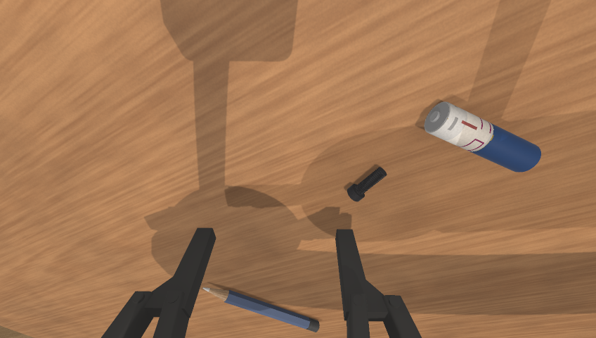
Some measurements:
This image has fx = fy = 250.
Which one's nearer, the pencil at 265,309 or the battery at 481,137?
the battery
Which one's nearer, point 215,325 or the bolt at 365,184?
the bolt at 365,184
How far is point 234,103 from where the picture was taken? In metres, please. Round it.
0.12 metres
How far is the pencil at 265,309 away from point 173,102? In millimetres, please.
201 millimetres
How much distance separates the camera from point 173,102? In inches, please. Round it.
5 inches
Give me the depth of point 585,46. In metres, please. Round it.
0.09 metres
